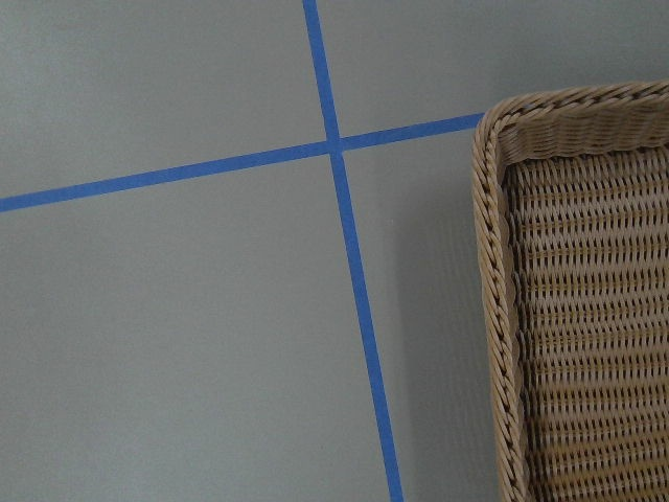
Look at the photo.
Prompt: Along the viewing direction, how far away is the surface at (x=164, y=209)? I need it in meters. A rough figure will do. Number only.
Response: 0.38

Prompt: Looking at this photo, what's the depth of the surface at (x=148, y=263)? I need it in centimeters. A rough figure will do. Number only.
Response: 38

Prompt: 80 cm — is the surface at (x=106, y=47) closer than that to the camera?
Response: Yes

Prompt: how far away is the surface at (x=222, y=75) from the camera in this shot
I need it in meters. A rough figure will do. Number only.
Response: 0.37

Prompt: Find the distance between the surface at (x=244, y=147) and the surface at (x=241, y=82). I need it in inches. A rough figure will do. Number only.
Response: 2

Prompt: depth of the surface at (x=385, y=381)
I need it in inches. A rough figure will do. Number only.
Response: 15

